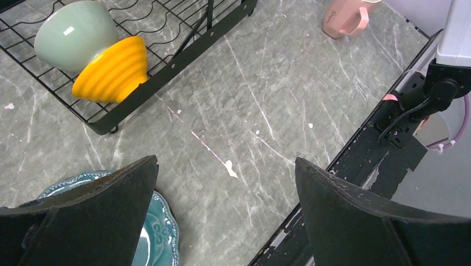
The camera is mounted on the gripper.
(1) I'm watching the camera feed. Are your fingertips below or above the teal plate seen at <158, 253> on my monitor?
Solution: above
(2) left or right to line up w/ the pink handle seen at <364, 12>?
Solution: right
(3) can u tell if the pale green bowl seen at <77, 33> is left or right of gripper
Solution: left
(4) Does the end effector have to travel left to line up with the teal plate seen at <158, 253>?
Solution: yes
